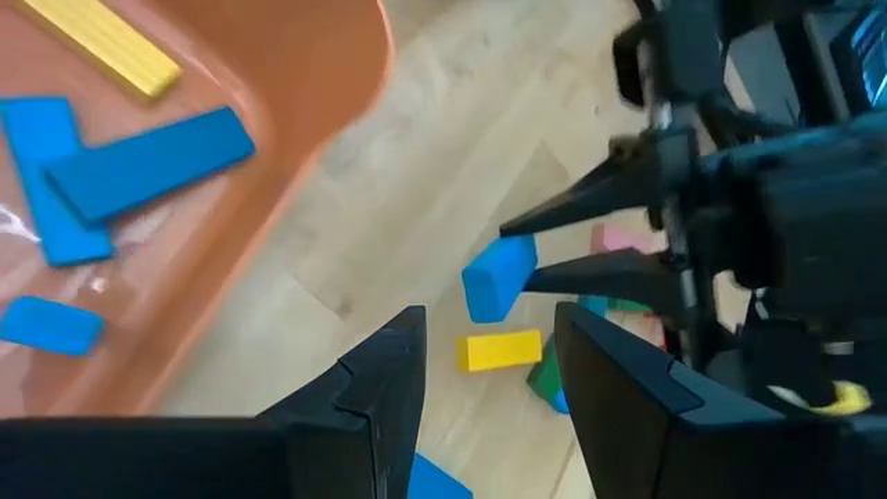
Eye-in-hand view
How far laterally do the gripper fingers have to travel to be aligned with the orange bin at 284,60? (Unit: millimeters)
95 mm left, more or less.
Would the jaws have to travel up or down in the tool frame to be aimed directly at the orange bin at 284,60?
The gripper should go up.
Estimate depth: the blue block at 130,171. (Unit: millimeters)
Roughly 203 mm from the viewpoint.
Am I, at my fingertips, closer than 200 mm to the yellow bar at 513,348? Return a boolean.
false
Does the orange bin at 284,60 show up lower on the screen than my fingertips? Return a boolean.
False.
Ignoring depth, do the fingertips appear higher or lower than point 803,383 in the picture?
The fingertips are higher in the picture.
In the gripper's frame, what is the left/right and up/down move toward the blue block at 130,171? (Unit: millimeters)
Roughly 155 mm left and 21 mm up.
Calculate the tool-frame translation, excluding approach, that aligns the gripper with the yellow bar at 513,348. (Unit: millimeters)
Go 40 mm right and 131 mm down.
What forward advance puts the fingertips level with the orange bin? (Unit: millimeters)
Looks like 155 mm.
